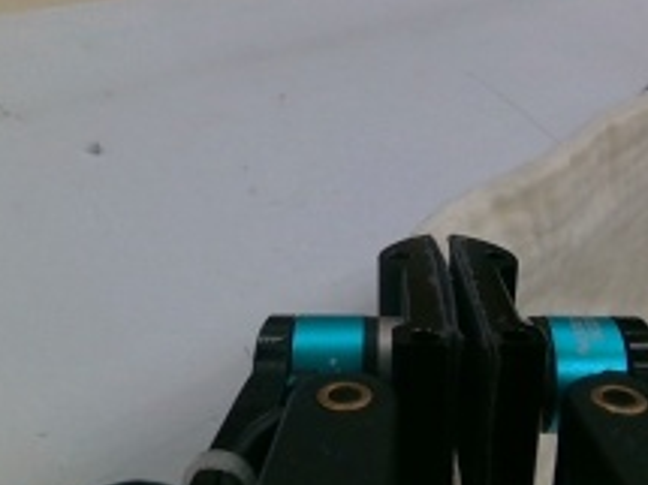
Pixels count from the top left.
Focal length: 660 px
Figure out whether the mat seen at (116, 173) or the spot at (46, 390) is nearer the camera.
spot at (46, 390)

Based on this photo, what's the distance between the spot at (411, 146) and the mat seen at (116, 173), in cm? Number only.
12.2

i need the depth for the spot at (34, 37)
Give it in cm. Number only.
28.3

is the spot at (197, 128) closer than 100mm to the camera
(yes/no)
no

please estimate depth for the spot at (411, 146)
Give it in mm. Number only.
286

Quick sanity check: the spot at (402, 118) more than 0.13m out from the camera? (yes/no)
yes

